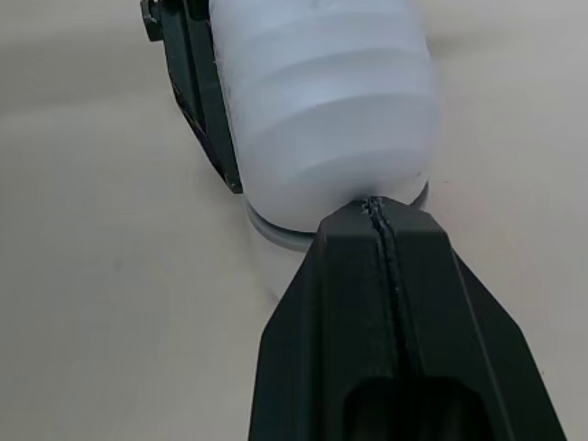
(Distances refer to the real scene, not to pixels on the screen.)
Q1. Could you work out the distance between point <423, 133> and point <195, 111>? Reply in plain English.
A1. I'd say 7.4 centimetres.

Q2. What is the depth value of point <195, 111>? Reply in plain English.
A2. Estimated at 14.9 centimetres.

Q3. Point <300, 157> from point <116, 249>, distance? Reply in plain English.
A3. It comes to 12.7 centimetres.

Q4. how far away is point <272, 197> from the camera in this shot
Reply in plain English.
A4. It's 10.2 centimetres away.

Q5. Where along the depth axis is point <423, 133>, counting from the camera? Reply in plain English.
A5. The depth is 9.9 centimetres.

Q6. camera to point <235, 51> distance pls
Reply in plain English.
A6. The camera is 10.8 centimetres from point <235, 51>.

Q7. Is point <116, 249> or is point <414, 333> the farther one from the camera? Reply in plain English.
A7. I'd go with point <116, 249>.

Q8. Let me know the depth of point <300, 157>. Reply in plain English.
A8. 9.5 centimetres or so.

